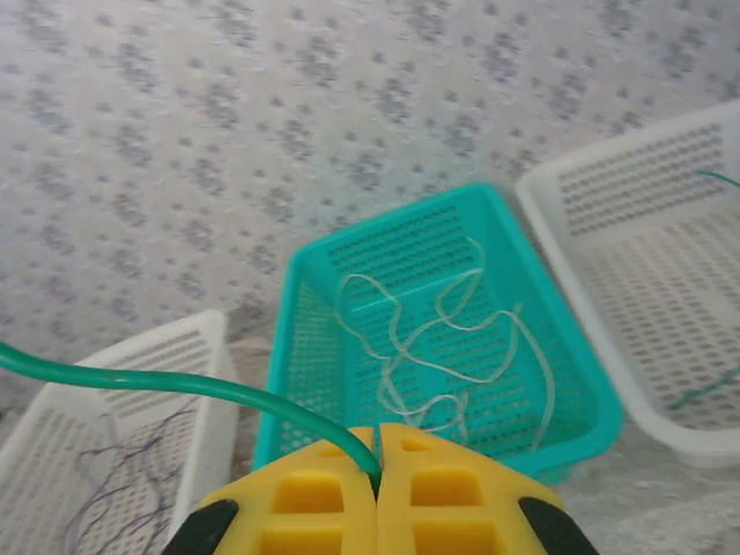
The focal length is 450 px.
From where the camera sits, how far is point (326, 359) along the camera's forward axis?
50.3 cm

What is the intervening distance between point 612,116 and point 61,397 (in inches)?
28.81

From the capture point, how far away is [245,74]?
461mm

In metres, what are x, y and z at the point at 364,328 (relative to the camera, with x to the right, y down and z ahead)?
(-0.009, 0.064, 0.567)

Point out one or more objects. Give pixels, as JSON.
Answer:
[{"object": "thin dark green cable", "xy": [174, 382]}]

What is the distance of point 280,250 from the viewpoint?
1.952 feet

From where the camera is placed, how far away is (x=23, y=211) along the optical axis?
0.552m

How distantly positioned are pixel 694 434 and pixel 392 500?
0.262 meters

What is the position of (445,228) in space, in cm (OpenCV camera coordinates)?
(9.0, -6.0, 55.0)

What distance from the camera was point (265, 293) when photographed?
639mm

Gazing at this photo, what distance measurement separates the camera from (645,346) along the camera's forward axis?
1.323 feet

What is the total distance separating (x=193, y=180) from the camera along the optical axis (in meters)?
0.532

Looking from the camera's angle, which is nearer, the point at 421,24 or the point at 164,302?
the point at 421,24

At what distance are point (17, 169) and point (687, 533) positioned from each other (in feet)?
2.372

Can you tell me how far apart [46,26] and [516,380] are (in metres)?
0.565

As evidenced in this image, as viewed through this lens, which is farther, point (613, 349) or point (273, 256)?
point (273, 256)

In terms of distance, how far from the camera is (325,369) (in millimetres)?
488
